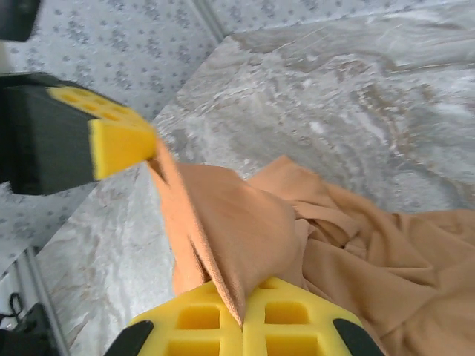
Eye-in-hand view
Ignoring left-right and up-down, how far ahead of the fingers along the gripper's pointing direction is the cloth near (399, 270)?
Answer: 3.9 inches
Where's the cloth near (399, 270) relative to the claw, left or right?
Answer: Right
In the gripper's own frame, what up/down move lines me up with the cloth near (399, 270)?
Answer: Down: 3.4 inches
